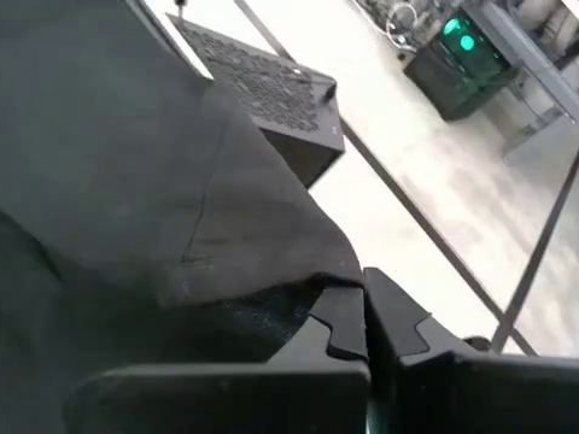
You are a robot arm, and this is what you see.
Operator: Of pixel column 122, row 394 and pixel column 559, row 172, which is a longer way from the camera?
A. pixel column 559, row 172 B. pixel column 122, row 394
Robot: A.
Operator: Please report the distance between the lens and pixel column 520, row 323.
A. 3.70m B. 1.90m
Robot: B.
Operator: How far into the scene is pixel column 437, row 129, counting from the camera?
A. 2.46m B. 6.59m C. 1.51m D. 4.03m
Robot: A.
Operator: please estimate depth for pixel column 507, row 304
A. 1.93m B. 4.01m
Robot: A.
Operator: Please report the distance between the lens and pixel column 496, row 17.
A. 8.31m B. 4.34m C. 2.27m
Robot: C.
Operator: distance from camera to pixel column 352, row 213?
A. 1.73m B. 0.64m C. 1.05m
Robot: A.
Operator: How far off is pixel column 507, row 304 from pixel column 437, row 129?
A. 1.16m B. 0.70m
Robot: A.
